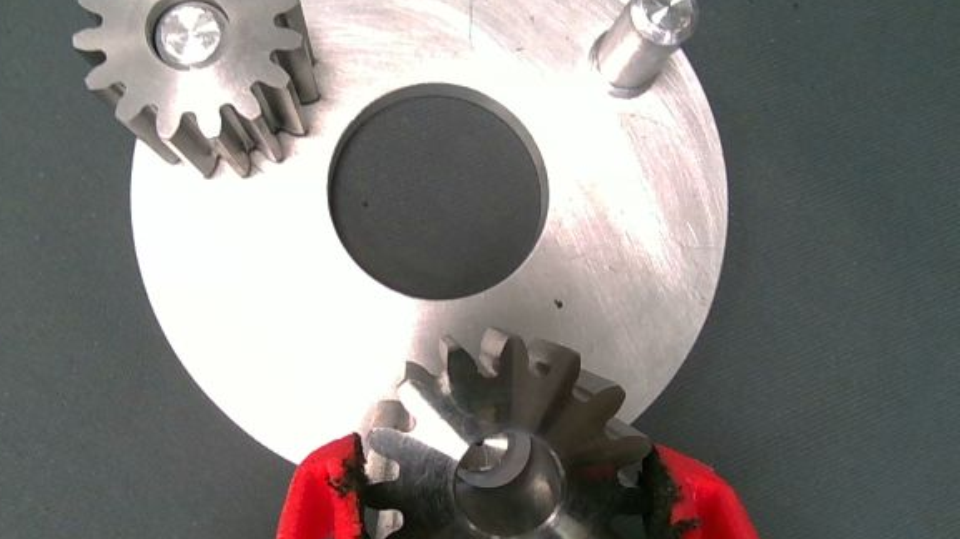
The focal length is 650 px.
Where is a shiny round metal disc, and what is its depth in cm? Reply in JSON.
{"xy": [458, 4], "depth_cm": 14.8}
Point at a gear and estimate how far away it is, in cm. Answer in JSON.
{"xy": [218, 79], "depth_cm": 11.7}
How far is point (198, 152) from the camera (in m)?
0.130
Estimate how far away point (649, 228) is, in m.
0.150
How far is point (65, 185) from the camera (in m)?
0.147
